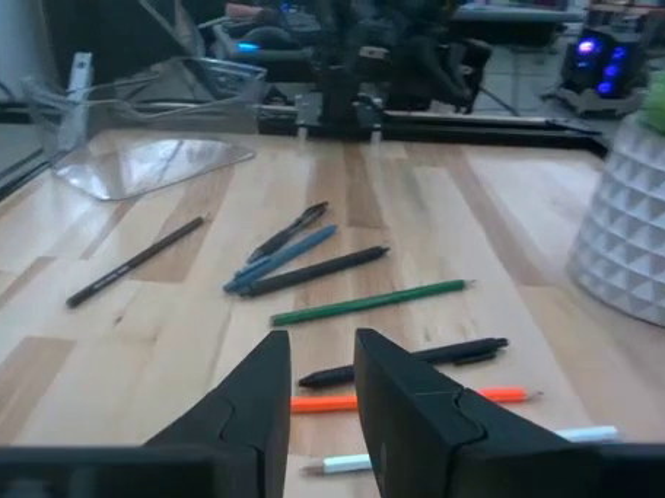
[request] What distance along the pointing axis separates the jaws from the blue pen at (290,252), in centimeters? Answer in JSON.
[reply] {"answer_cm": 29.3}
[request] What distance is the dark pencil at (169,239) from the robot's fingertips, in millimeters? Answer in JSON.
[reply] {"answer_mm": 341}
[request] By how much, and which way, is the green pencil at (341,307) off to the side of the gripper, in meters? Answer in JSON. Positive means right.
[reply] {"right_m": 0.036}
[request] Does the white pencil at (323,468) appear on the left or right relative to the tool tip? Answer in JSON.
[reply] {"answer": "right"}
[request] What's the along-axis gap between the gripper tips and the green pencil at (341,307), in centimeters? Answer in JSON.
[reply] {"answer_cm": 21.8}
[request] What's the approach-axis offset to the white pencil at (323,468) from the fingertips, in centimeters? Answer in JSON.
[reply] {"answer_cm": 9.1}
